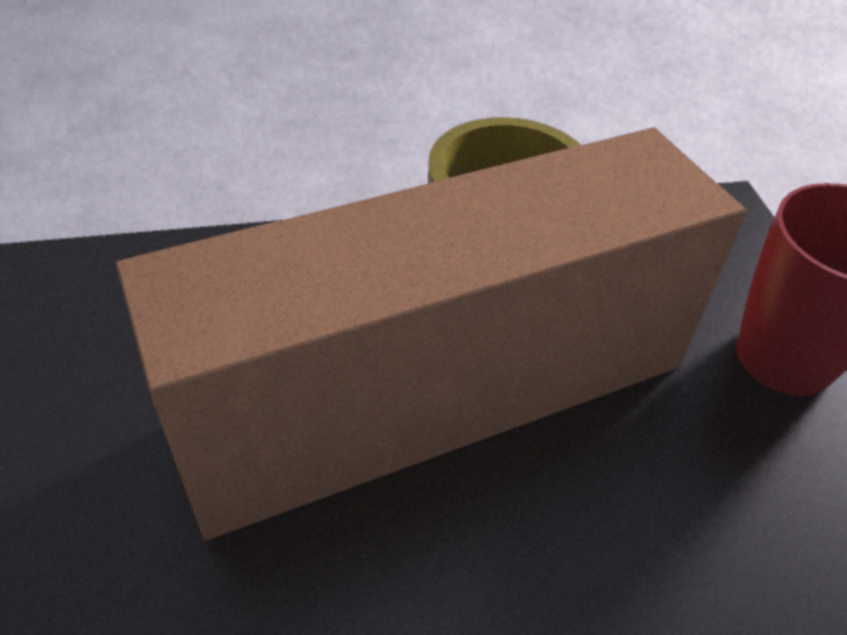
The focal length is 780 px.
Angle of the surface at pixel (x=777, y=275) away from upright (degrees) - 4 deg
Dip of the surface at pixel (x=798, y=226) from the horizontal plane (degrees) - 86 deg
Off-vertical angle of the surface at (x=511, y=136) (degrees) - 0 deg
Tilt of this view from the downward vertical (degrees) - 43 deg
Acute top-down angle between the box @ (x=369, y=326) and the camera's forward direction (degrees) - 64 deg
